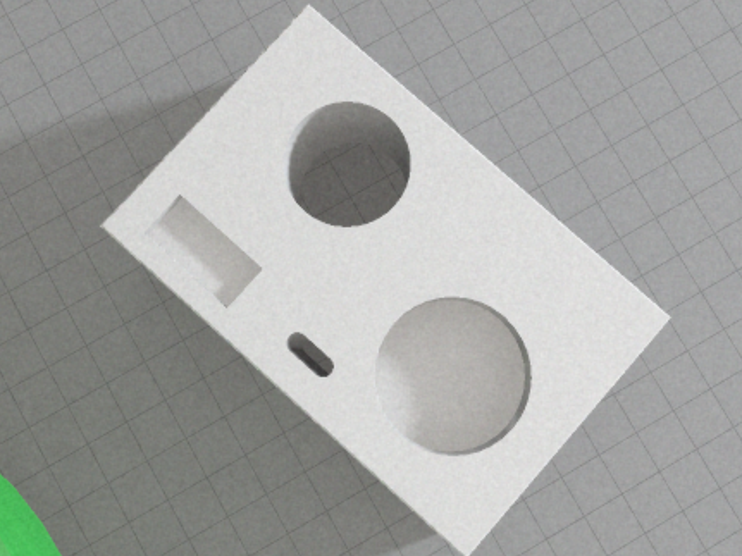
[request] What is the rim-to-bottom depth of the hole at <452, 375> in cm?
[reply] 1.2 centimeters
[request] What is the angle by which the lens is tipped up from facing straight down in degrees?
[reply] 5°
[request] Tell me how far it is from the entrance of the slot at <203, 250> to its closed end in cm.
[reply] 0.4 centimeters
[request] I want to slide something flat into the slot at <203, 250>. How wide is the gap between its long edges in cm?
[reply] 1.2 centimeters
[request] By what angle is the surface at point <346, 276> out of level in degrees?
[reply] 0°
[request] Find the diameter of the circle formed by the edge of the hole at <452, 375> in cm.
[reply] 3.6 centimeters
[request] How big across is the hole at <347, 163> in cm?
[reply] 3.0 centimeters
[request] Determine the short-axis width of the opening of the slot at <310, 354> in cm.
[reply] 0.5 centimeters
